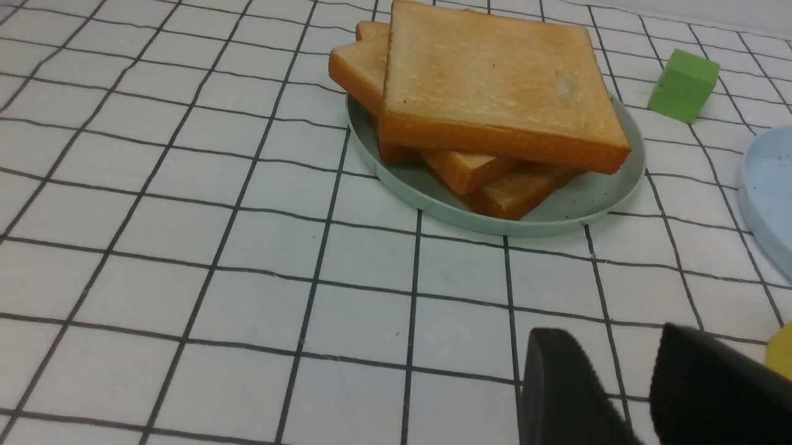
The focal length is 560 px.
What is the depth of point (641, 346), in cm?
26.8
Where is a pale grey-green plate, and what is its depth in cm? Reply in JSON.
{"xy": [568, 219], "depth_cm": 30.1}
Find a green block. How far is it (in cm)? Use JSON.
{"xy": [684, 86], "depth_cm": 39.3}
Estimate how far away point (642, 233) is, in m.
0.321
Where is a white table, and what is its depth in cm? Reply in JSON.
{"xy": [265, 321], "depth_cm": 24.7}
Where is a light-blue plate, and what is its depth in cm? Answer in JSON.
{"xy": [770, 191], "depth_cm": 36.3}
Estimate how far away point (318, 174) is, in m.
0.316
